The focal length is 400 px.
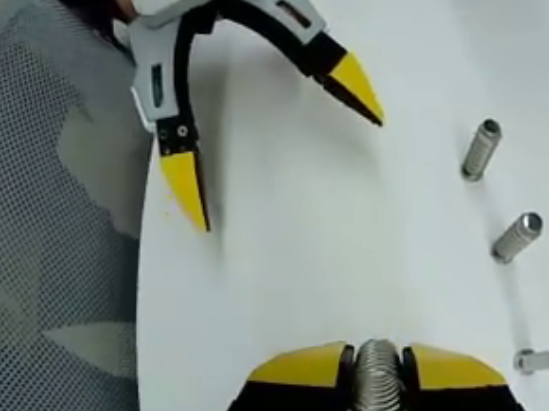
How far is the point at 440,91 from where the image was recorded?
0.952 feet

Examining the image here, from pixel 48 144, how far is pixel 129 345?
161 mm

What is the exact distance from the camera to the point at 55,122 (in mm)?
269

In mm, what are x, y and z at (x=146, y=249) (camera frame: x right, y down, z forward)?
(-96, 33, 288)

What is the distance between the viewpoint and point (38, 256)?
0.245 meters

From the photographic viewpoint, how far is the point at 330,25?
343 mm

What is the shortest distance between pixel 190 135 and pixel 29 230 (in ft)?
0.452

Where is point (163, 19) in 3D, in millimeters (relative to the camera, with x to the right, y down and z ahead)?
(-71, -106, 215)

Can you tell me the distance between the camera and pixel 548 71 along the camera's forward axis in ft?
0.911

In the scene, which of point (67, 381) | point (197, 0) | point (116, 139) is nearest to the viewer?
point (197, 0)

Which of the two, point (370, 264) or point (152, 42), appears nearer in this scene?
point (152, 42)

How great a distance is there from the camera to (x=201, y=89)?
0.340m

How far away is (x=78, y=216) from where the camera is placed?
280 millimetres

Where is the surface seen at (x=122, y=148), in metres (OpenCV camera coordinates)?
(-0.132, -0.045, 0.324)

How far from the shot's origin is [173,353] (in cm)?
25.4

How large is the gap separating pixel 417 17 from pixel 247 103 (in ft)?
0.585

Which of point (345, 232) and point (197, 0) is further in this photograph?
point (345, 232)

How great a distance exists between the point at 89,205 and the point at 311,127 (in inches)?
7.22

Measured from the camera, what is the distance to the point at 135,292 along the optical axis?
1.034 feet

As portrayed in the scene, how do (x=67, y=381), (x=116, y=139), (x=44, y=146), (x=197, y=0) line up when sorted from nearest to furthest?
(x=197, y=0), (x=67, y=381), (x=44, y=146), (x=116, y=139)

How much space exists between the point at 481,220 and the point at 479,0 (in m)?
0.242

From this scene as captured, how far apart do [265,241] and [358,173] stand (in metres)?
0.080

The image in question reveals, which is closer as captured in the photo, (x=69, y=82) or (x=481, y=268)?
(x=481, y=268)
